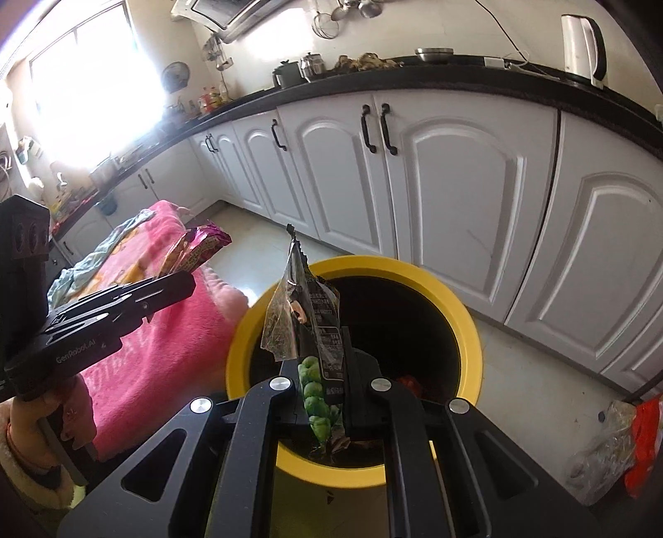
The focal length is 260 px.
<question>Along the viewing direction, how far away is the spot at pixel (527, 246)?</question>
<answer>0.424 meters from the camera.</answer>
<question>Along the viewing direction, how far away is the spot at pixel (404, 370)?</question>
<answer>0.389 meters from the camera.</answer>
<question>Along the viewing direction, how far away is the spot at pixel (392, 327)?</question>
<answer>0.364 meters from the camera.</answer>
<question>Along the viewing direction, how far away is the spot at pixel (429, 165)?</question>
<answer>0.495 meters from the camera.</answer>
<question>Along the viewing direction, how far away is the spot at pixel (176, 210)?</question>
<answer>0.685 meters from the camera.</answer>
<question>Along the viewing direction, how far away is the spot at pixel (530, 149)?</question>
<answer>0.300 meters from the camera.</answer>
